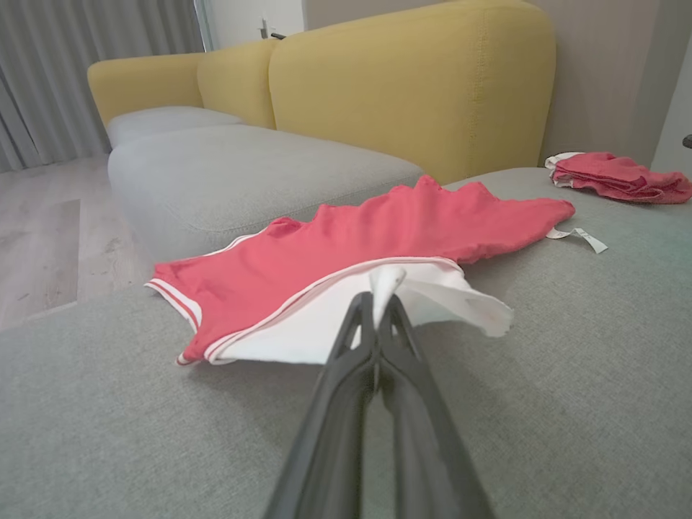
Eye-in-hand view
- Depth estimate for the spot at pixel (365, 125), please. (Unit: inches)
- It's about 41.4 in away.
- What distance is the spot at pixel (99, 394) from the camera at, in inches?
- Estimated at 9.0 in.
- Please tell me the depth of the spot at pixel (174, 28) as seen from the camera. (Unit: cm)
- It's roughly 302.3 cm from the lens.
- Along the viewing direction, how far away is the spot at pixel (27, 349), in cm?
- Estimated at 28.6 cm.
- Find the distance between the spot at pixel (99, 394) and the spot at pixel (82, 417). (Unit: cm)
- Close to 1.7 cm.
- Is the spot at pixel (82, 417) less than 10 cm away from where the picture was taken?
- no
